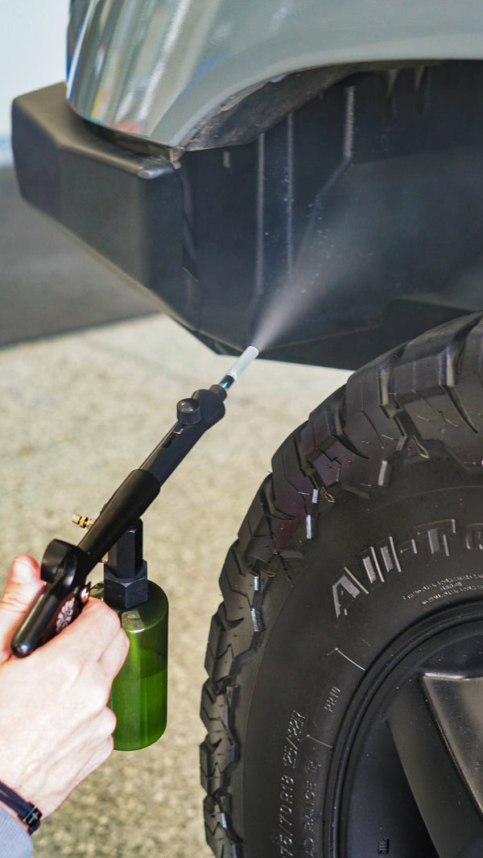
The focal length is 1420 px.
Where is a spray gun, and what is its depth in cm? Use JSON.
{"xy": [127, 572], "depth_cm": 114.5}
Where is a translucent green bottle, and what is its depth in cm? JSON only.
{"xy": [144, 645], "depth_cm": 117.7}
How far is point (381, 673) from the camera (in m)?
1.051
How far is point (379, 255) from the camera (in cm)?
127.2
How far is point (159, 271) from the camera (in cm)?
119.1
